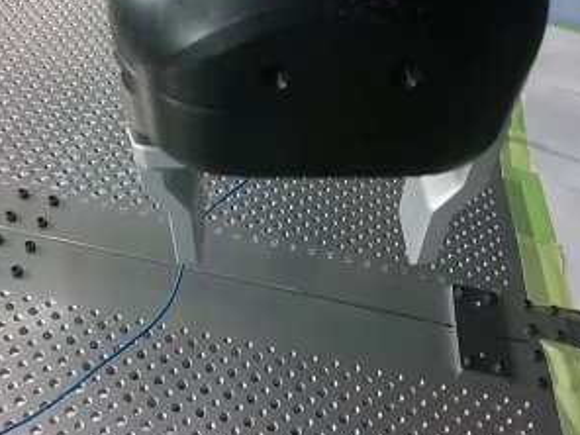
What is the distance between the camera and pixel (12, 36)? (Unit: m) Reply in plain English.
Along the camera's viewing axis, pixel (12, 36) is 0.744 meters out.
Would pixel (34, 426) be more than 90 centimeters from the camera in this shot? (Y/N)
N.
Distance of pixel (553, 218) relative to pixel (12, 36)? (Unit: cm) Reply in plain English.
The direct distance between pixel (12, 36) and pixel (553, 218) works out to 70.6 centimeters.
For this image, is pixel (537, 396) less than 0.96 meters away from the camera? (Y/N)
Y.
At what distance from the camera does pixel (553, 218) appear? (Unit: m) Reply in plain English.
In this image, the depth of pixel (553, 218) is roughly 0.737 meters.
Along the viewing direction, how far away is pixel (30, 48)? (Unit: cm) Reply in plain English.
In this image, the depth of pixel (30, 48) is roughly 73.7 centimeters.
